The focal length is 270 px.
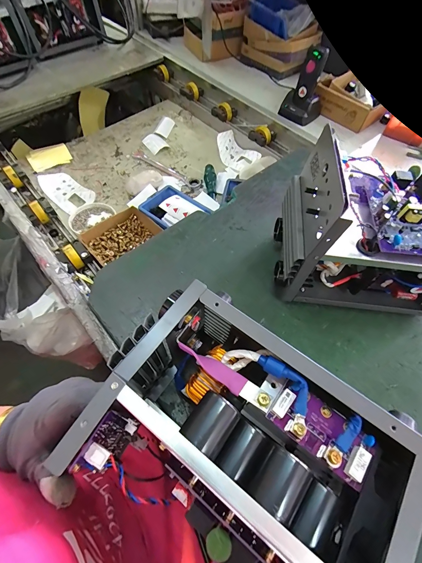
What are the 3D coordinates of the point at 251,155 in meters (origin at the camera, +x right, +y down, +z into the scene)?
(0.107, -0.332, 0.711)

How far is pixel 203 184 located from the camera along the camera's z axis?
679mm

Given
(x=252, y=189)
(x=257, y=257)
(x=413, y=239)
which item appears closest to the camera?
(x=413, y=239)

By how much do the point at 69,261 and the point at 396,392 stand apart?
0.547 m

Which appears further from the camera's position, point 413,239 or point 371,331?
point 371,331

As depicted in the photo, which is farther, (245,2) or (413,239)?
(245,2)

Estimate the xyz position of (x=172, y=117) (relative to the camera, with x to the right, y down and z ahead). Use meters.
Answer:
(-0.117, -0.499, 0.818)

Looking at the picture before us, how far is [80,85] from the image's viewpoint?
75.6cm

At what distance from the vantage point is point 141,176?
64.3 centimetres

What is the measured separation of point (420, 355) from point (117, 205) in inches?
25.55

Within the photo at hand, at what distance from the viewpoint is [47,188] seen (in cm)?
63.8

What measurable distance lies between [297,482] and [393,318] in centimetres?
31.9

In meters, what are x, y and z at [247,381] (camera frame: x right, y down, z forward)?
(0.033, 0.091, 0.245)

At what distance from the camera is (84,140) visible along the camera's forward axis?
2.494 feet

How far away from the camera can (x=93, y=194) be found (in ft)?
2.068

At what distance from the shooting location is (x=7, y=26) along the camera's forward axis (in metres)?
0.727

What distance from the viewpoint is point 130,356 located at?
22.3 cm

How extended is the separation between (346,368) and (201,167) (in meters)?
0.600

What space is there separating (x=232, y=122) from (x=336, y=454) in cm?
81.1

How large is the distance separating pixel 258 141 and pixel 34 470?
0.750 m

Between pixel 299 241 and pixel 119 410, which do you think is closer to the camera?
pixel 119 410

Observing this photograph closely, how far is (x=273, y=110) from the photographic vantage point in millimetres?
707

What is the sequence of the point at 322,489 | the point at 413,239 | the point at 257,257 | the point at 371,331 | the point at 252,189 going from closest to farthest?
the point at 322,489 < the point at 413,239 < the point at 371,331 < the point at 257,257 < the point at 252,189
